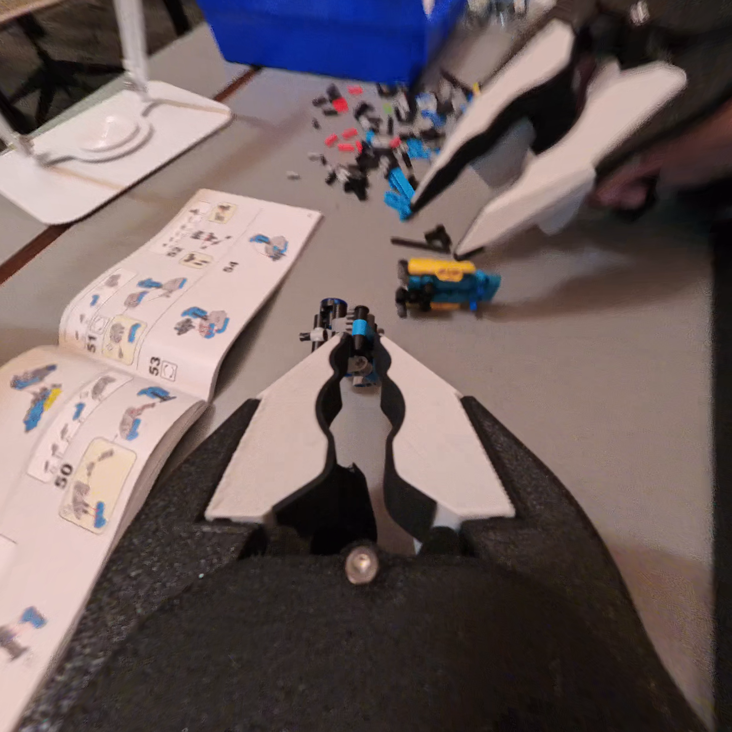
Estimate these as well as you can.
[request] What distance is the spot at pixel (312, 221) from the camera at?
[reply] 260 mm
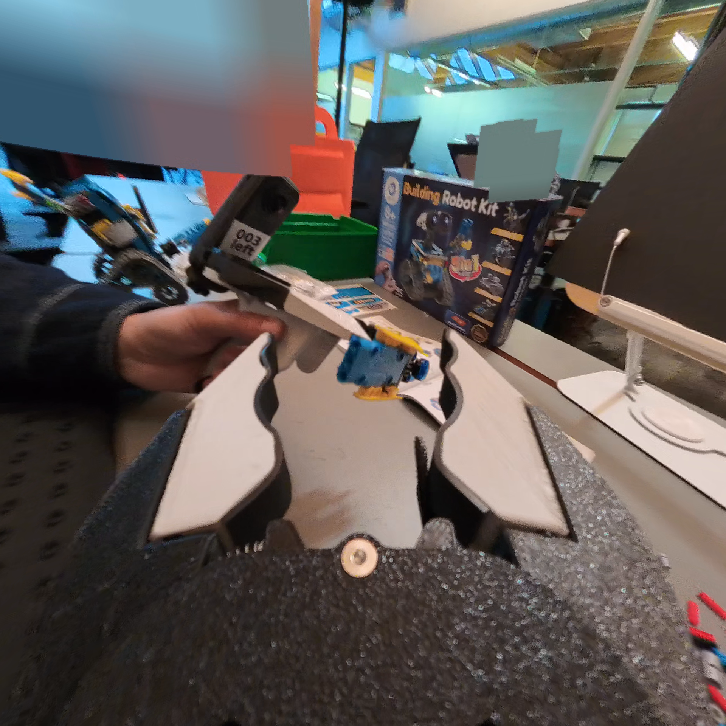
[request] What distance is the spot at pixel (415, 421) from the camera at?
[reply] 339 mm
